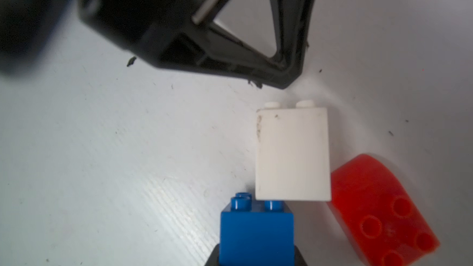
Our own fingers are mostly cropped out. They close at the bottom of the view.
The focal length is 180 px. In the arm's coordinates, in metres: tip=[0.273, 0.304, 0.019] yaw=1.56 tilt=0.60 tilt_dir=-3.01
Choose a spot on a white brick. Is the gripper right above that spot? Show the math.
White brick: at (293, 152)
Spot straight below the gripper: (254, 255)
Offset right in the picture: about 0.019 m
Offset up in the picture: about 0.049 m
Picture right, in the arm's axes = (cos(yaw), sin(yaw)) = (cos(1.56), sin(1.56)) = (0.011, 1.000)
Picture up, in the arm's axes = (-sin(yaw), cos(yaw)) = (-1.000, 0.011)
Move = offset right * picture right + offset up * picture up = 0.019 * (0.011, 1.000) + 0.049 * (-1.000, 0.011) = (-0.049, 0.020) m
Target = tip + move = (0.273, 0.304) + (-0.049, 0.020) = (0.224, 0.324) m
Length of the move = sqrt((-0.049)^2 + 0.020^2) = 0.053 m
Lined up (within 0.02 m)? 0.053 >= 0.02, so no
